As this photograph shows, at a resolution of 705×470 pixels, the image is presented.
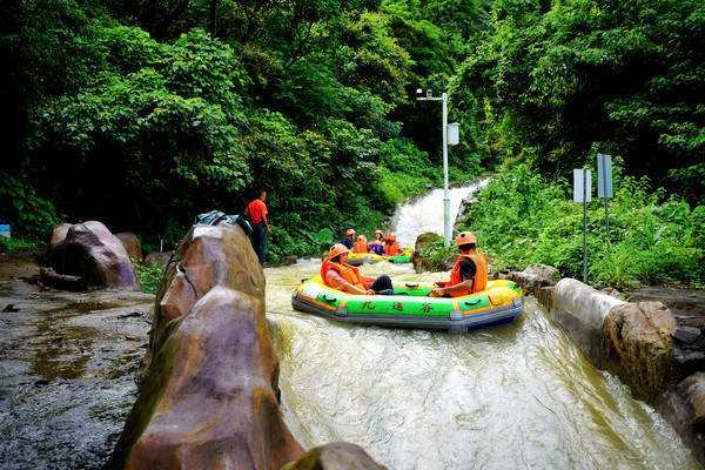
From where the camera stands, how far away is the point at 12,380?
10.1ft

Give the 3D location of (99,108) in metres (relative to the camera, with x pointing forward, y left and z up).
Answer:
(8.45, 5.04, 2.52)

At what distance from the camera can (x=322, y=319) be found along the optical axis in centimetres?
612

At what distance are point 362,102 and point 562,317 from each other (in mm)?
15305

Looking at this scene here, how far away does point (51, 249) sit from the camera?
7.27 metres

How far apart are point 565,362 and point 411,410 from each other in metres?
2.02

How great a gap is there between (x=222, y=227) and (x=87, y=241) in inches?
135

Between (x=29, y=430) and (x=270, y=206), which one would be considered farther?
(x=270, y=206)

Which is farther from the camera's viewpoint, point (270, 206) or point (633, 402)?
point (270, 206)

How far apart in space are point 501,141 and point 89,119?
15394mm

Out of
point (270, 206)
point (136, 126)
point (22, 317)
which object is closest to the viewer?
point (22, 317)

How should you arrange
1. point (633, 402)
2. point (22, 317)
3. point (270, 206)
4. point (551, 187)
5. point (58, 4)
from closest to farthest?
point (633, 402) < point (22, 317) < point (58, 4) < point (551, 187) < point (270, 206)

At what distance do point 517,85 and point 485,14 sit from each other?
24048 millimetres

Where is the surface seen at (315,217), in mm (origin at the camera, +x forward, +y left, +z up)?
(17047, 1488, 685)

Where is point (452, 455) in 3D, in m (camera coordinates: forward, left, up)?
(3.28, -0.78, -1.70)

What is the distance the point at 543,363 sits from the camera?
4730 mm

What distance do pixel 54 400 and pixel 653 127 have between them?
12.2m

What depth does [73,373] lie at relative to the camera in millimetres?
3297

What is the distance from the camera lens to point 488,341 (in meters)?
5.39

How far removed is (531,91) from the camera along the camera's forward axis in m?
12.3

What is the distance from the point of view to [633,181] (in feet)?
32.0

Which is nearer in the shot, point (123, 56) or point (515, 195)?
point (123, 56)

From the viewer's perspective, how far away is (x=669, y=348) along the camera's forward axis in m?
3.35
